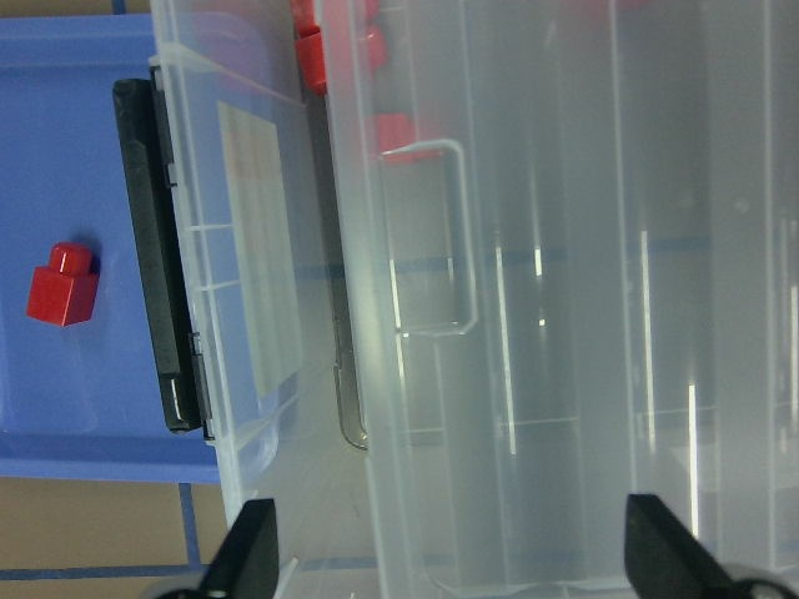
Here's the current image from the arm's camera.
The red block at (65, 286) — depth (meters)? 0.421 m
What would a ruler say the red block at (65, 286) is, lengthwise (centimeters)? 6.0 cm
